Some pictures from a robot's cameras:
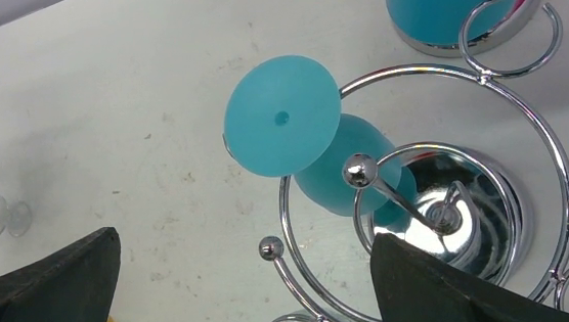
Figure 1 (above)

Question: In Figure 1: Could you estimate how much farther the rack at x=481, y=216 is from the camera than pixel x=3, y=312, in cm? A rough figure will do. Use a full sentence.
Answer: The offset in depth of the rack at x=481, y=216 relative to pixel x=3, y=312 is 35 centimeters.

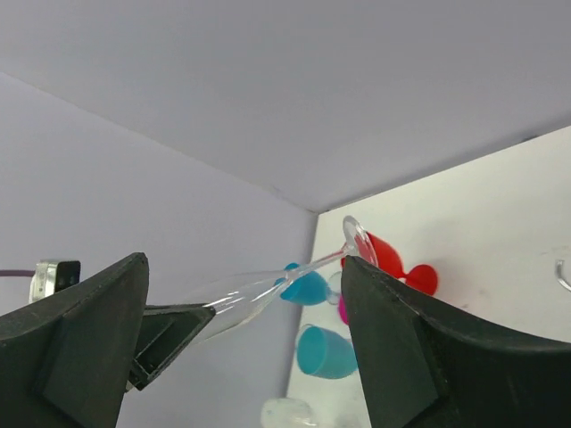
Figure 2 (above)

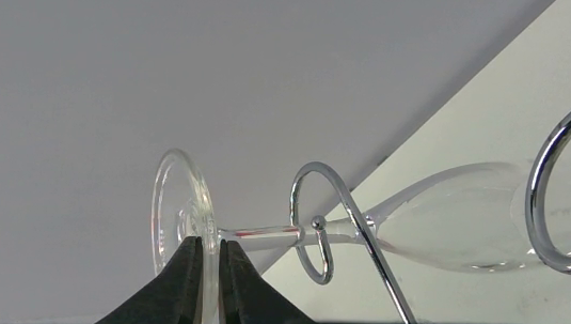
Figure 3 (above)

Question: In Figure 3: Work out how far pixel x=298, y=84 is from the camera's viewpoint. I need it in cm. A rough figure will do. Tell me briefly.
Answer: The z-distance from the camera to pixel x=298, y=84 is 52 centimeters.

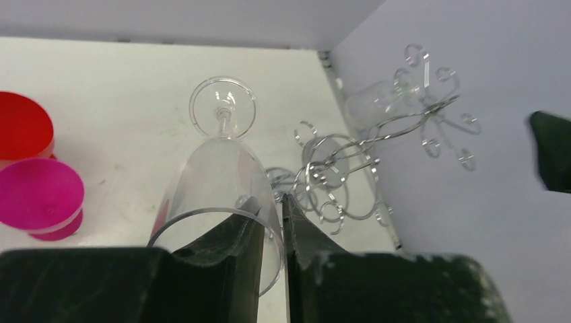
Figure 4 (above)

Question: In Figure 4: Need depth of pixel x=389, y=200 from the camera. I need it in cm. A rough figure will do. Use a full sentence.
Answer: The distance from the camera to pixel x=389, y=200 comes out to 91 centimeters.

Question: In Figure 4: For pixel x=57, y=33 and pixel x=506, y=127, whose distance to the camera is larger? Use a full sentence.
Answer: Of pixel x=57, y=33 and pixel x=506, y=127, the one sitting further away is pixel x=506, y=127.

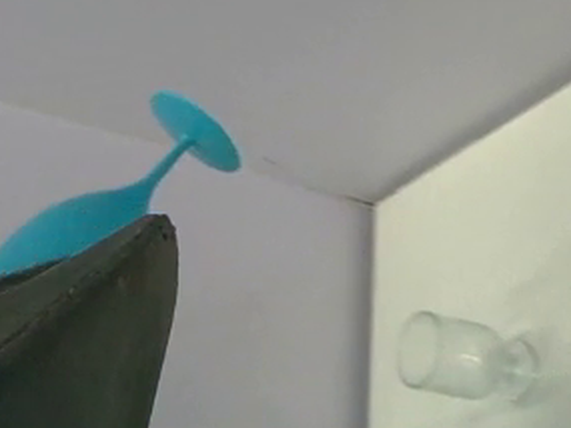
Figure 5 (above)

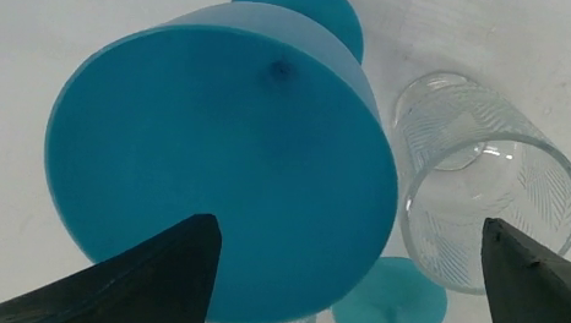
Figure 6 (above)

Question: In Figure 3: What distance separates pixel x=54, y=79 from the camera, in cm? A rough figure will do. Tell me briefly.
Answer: Pixel x=54, y=79 is at a depth of 43 centimeters.

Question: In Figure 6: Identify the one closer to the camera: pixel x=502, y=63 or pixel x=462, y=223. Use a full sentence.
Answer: Between pixel x=502, y=63 and pixel x=462, y=223, the lens is nearest to pixel x=462, y=223.

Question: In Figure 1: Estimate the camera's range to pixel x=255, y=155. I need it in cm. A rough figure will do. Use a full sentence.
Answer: The estimated depth of pixel x=255, y=155 from the camera is 27 centimeters.

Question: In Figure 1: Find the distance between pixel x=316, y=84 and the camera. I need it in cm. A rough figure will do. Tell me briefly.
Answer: The distance from the camera to pixel x=316, y=84 is 26 centimeters.

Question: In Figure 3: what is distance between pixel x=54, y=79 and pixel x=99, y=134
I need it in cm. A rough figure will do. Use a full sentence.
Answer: A string stretched from pixel x=54, y=79 to pixel x=99, y=134 would measure 10 centimeters.

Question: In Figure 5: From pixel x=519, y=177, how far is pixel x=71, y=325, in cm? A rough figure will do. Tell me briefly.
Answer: Pixel x=519, y=177 and pixel x=71, y=325 sit about 82 centimeters from each other.

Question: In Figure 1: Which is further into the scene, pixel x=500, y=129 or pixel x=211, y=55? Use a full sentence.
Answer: Between pixel x=500, y=129 and pixel x=211, y=55, the more distant from the lens is pixel x=211, y=55.

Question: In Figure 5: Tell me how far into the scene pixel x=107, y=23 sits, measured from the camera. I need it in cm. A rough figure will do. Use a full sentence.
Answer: Relative to the camera, pixel x=107, y=23 sits at a depth of 83 centimeters.

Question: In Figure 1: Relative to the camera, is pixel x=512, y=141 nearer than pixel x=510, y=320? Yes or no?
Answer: no

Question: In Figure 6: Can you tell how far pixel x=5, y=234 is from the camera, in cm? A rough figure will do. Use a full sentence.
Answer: Relative to the camera, pixel x=5, y=234 sits at a depth of 35 centimeters.

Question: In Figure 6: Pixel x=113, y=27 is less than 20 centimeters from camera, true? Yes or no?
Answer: no

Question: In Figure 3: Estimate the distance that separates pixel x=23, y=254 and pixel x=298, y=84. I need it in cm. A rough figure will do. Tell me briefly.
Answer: The distance of pixel x=23, y=254 from pixel x=298, y=84 is about 53 centimeters.

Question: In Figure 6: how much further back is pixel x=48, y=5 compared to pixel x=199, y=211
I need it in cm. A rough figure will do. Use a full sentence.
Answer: From the viewpoint, pixel x=48, y=5 is farther than pixel x=199, y=211 by approximately 14 centimeters.

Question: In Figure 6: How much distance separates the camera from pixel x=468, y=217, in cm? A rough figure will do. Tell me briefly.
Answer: Pixel x=468, y=217 is at a depth of 24 centimeters.

